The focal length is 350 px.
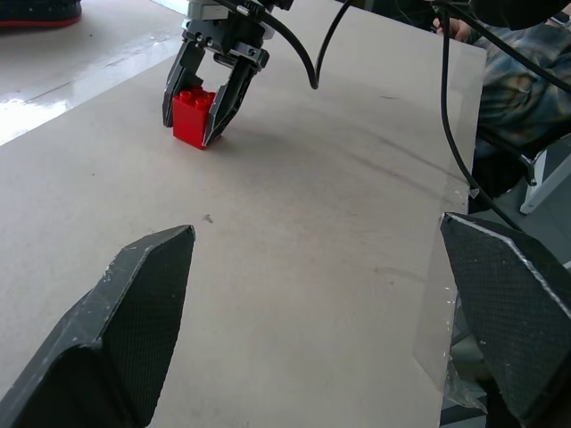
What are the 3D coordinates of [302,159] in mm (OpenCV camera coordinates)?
(14, -47, 297)

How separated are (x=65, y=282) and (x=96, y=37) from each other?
1.081ft

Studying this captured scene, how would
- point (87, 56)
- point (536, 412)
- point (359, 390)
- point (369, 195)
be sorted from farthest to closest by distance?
point (87, 56), point (369, 195), point (359, 390), point (536, 412)

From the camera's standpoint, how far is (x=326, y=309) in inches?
8.02

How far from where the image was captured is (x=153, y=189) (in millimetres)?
251

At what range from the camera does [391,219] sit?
264 millimetres

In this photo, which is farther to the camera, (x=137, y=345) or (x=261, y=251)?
(x=261, y=251)

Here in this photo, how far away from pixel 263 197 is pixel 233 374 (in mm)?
127

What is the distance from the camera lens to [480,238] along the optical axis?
8.1 cm

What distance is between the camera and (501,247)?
0.239 feet

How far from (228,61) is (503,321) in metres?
0.269

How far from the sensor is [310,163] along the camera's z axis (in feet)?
0.967

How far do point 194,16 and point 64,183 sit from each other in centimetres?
14.9

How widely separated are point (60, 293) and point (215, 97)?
0.178 metres

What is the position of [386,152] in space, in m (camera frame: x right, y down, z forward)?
(0.093, -0.058, 0.324)

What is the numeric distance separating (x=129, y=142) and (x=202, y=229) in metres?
0.113

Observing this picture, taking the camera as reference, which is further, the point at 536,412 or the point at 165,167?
the point at 165,167

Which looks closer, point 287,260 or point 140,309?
point 140,309

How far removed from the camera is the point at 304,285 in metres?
0.212

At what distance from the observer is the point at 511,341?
70 mm

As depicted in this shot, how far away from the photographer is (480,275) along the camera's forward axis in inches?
3.16

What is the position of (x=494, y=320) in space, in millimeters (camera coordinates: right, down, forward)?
(45, 23, 75)

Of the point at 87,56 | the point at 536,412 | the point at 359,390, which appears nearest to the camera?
the point at 536,412
